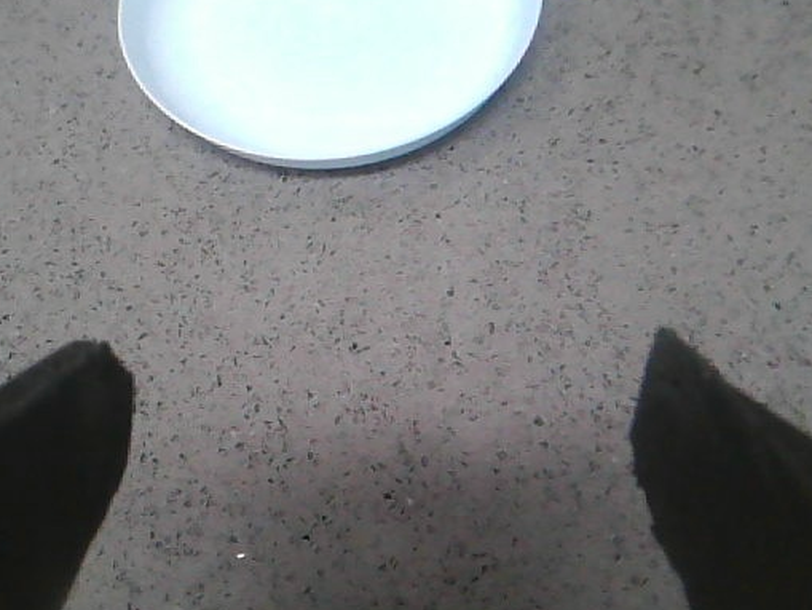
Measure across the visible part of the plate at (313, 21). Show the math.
True size ≈ 17.8 cm
Edges: (118, 22), (536, 22)
Apparent size = 536 − 118 = 418 px
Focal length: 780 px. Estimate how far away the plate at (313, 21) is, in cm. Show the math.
Depth = focal length × true size / apparent size = 780 × 17.8 / 418 = 33.2 cm
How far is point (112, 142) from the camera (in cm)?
33.2
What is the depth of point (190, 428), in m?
0.267
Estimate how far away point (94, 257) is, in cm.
30.3
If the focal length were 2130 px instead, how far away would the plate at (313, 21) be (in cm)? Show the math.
Depth = focal length × true size / apparent size = 2130 × 17.8 / 418 = 90.7 cm
